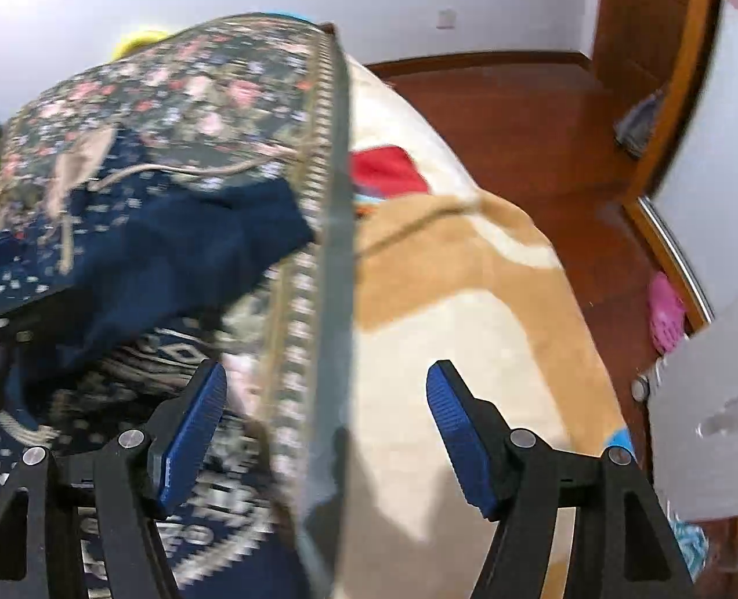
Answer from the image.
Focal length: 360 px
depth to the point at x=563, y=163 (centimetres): 103.1
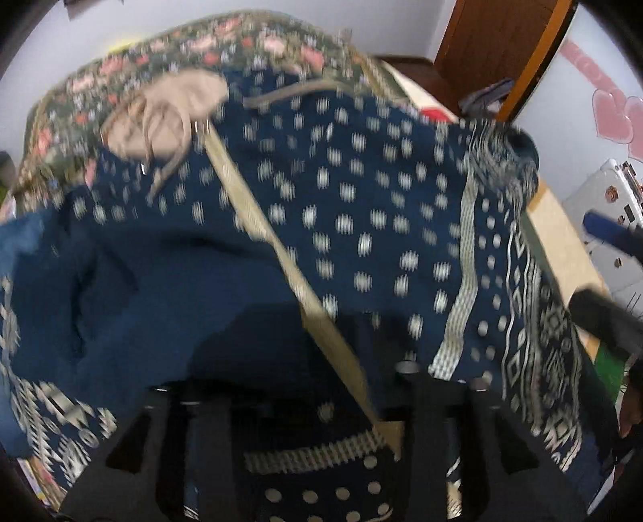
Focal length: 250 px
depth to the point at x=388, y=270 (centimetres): 15.6
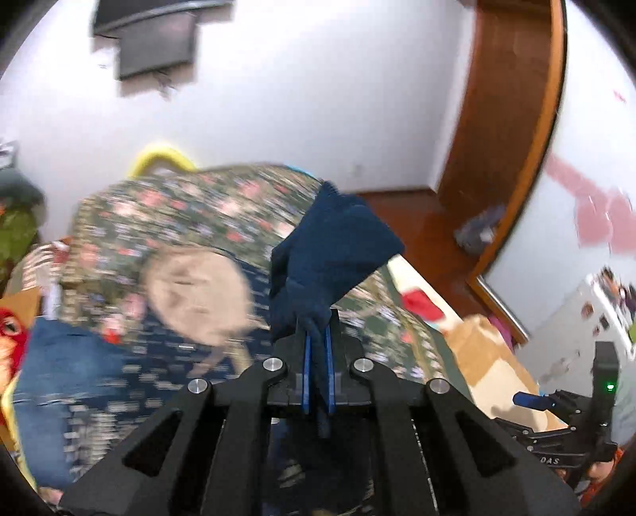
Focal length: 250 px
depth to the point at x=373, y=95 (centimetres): 129.4
